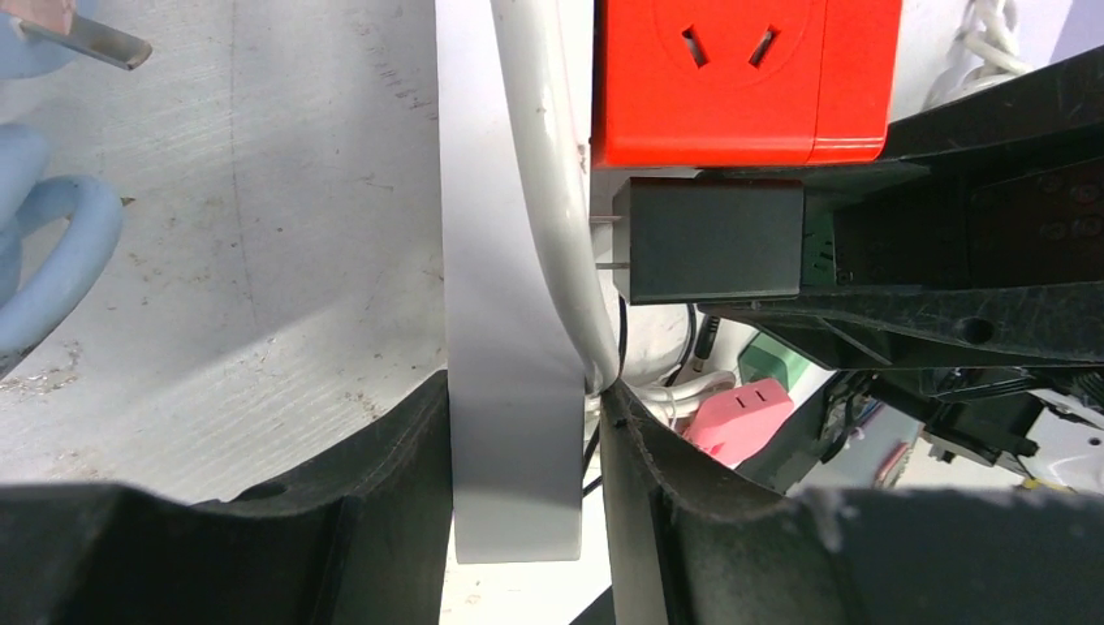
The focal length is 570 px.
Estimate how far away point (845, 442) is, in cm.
59.8
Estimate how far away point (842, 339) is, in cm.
21.6
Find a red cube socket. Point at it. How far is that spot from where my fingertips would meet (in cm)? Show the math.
Where the fingertips would meet: pixel (529, 383), depth ≈ 14.9 cm
Red cube socket: pixel (741, 81), depth ≈ 10.5 cm
Ahead = object depth − fingertip depth = 10.5 − 14.9 = -4.4 cm
Right of the fingertips ≈ 4.1 cm
Down from the fingertips ≈ -6.2 cm
Straight-line distance = √(ahead² + right² + down²) = √((-4.4)² + 4.1² + (-6.2)²) = 8.6 cm
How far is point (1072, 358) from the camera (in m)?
0.154
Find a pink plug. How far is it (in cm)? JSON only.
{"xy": [745, 413], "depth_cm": 29.2}
